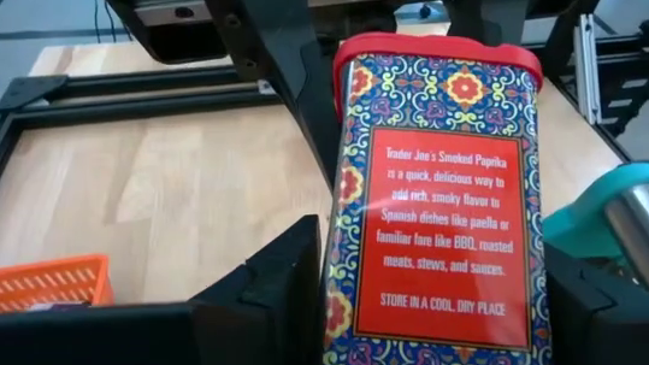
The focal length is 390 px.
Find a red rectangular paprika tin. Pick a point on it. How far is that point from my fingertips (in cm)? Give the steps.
Where the fingertips would meet: pixel (400, 228), depth ~ 11.0 cm
Red rectangular paprika tin: pixel (435, 275), depth ~ 6.7 cm
Ahead = object depth - fingertip depth = 6.7 - 11.0 = -4.3 cm
Right of the fingertips ~ 0.2 cm
Down from the fingertips ~ 0.1 cm
Straight-line distance = sqrt(ahead**2 + right**2 + down**2) = sqrt((-4.3)**2 + 0.2**2 + 0.1**2) = 4.3 cm
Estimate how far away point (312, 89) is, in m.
0.114
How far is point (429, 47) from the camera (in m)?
0.083
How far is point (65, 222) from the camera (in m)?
0.378
